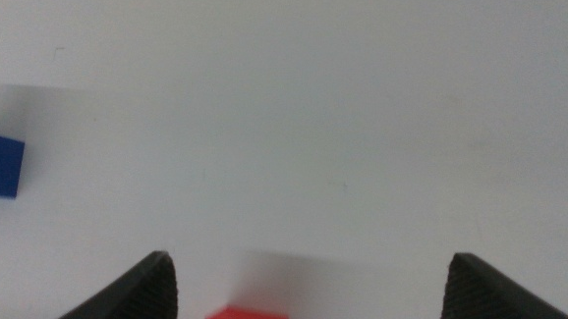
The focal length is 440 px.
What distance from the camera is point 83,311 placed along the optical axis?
3.29 inches

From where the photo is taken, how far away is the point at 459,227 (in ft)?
1.096

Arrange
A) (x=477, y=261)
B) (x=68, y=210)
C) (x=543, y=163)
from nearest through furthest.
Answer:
(x=477, y=261) → (x=543, y=163) → (x=68, y=210)

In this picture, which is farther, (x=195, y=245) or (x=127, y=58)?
(x=127, y=58)

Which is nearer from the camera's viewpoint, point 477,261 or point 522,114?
point 477,261

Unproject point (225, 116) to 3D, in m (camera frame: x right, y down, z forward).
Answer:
(-0.049, -0.036, 0.373)

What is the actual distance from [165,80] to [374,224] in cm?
21.3

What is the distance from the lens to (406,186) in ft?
1.129

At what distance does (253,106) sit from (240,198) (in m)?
0.077

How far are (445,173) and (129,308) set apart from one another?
0.975ft

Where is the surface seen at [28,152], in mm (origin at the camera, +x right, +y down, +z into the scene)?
(-228, -6, 399)

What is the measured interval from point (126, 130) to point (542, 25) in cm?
34.8

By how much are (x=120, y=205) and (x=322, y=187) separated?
0.566ft

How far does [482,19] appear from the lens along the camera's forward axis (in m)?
0.346

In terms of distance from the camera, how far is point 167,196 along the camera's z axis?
14.65 inches

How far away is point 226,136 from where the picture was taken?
1.215ft

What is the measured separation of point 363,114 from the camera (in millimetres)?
353

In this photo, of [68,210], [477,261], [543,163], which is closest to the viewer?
[477,261]

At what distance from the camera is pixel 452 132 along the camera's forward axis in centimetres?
34.5

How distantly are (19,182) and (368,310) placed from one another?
1.042 ft

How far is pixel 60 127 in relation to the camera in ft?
1.302

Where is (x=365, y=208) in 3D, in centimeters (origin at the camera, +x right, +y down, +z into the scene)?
(6.3, 3.8, 34.7)
